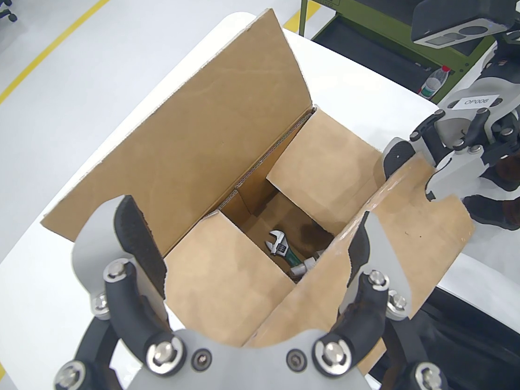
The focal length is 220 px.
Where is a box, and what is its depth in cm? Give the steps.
Position in the image: (237, 158)
Edge pixels: (178, 316), (355, 135)
Size in pixels = √((355 − 178)² + (316 − 135)²) = 253 px
Actual size ≈ 30.9 cm
Distance from the camera = focal length × actual size ÷ size in pixels = 220 × 30.9 ÷ 253 = 26.9 cm
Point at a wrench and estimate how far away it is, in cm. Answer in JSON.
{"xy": [281, 247], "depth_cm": 38.5}
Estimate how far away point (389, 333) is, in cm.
7.9
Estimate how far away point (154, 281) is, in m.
0.10
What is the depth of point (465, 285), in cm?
59.4
